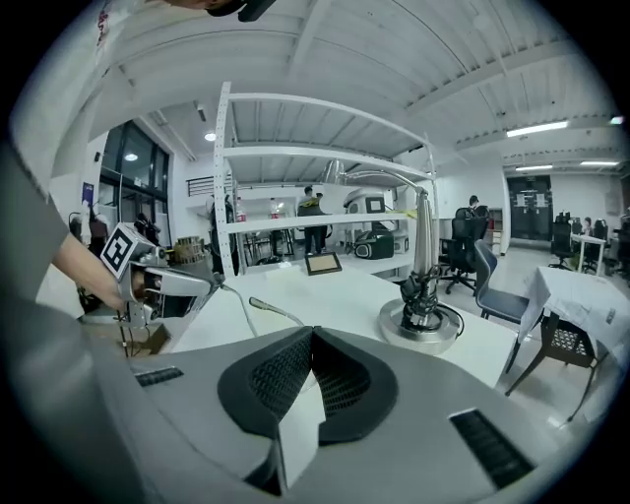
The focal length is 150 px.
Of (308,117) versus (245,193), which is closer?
(308,117)

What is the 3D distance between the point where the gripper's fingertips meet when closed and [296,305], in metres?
0.30

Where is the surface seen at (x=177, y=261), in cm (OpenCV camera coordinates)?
(-432.9, 31.0, 370.3)

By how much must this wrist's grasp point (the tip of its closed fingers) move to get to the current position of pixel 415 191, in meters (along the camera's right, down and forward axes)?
(0.159, -0.143, 0.083)

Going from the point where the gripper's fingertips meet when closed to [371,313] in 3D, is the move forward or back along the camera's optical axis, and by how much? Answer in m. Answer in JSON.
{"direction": "forward", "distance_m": 0.206}

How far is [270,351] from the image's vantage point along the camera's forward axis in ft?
0.23

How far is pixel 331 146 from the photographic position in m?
1.41

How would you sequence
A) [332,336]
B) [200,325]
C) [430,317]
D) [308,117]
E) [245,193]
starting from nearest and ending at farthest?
[332,336], [430,317], [200,325], [308,117], [245,193]

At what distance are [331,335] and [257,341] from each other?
5.0 centimetres

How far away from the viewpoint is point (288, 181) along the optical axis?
4.361 ft

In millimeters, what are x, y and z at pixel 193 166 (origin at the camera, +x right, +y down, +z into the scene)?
(-5113, -3571, 4714)

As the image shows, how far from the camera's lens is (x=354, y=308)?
0.34 m

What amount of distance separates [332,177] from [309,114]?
1.06m

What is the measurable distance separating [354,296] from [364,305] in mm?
57

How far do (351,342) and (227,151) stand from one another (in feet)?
3.10

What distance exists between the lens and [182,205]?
4623mm

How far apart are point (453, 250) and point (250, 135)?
2762 mm

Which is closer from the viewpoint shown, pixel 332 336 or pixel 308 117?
pixel 332 336

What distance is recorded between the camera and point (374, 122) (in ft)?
3.21

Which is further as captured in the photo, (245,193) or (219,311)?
(245,193)

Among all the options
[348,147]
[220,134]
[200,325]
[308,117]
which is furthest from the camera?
[348,147]

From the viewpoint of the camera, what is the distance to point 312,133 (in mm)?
1154

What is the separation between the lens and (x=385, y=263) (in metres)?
1.17

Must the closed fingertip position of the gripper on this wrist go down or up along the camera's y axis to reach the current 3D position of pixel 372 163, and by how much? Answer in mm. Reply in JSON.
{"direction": "up", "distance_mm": 697}

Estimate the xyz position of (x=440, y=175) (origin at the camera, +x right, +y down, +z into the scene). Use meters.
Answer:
(3.761, -2.275, 3.378)

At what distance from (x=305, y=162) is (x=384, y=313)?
104.8cm

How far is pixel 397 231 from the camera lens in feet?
4.57
